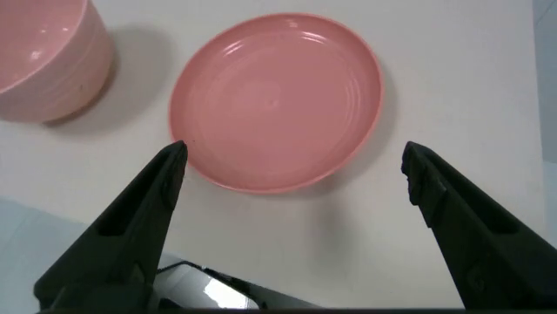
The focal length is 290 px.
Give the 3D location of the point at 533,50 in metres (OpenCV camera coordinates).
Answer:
(0.197, -0.082, 0.216)

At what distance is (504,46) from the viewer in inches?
8.74

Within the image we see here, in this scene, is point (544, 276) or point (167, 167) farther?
point (167, 167)

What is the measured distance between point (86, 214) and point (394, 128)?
0.253 metres

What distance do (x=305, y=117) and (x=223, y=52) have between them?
0.340 feet

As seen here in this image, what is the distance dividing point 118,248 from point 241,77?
0.214 metres

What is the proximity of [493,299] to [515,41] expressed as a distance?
24.0 cm

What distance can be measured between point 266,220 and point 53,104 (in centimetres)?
20.1

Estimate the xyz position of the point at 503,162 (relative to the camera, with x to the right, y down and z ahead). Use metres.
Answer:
(0.149, 0.003, 0.185)

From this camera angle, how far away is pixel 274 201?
20.5cm

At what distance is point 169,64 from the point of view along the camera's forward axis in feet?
0.953

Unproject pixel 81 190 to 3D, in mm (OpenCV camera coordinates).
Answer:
(-167, 28, 244)

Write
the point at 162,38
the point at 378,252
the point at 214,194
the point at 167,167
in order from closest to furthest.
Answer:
the point at 167,167 < the point at 378,252 < the point at 214,194 < the point at 162,38

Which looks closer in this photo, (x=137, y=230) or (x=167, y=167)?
(x=137, y=230)

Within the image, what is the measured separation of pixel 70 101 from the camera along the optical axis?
24.6 centimetres

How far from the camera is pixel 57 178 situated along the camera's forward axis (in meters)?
0.255

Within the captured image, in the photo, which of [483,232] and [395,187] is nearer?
[483,232]

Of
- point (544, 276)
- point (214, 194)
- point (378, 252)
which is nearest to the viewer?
point (544, 276)

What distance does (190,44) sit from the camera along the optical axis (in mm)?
298

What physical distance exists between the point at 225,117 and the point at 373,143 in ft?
0.406

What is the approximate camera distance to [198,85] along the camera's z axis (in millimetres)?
259

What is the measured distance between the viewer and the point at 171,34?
31.1cm

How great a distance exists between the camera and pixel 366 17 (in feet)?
0.870
